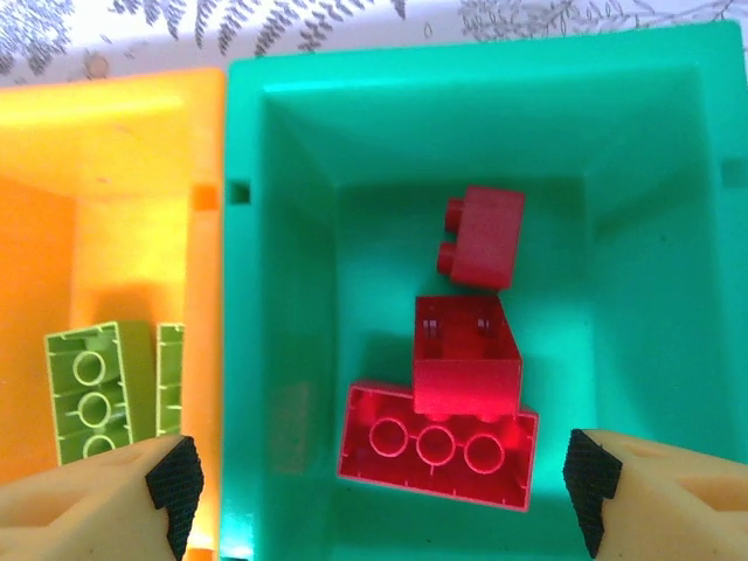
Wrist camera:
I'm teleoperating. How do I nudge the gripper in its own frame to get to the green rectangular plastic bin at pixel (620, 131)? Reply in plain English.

69 millimeters right, 55 millimeters up and 66 millimeters forward to reach the green rectangular plastic bin at pixel (620, 131).

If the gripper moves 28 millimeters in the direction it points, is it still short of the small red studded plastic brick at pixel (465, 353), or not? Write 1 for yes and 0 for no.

1

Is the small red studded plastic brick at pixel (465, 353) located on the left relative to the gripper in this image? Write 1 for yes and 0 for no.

0

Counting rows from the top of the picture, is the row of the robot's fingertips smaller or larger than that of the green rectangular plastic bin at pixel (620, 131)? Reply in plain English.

The row number is larger for the robot's fingertips.

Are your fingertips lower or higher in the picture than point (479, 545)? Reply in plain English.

The fingertips are higher in the picture.

